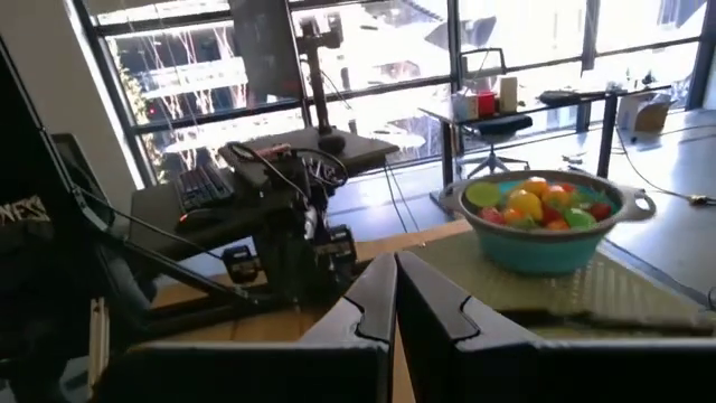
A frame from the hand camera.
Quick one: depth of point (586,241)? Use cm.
About 38.7 cm
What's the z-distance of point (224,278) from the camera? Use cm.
About 82.0 cm
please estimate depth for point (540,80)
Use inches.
About 148.9 in
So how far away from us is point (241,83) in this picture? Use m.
About 3.436 m
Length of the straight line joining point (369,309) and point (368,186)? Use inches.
About 138.1 in
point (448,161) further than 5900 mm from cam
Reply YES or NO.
NO
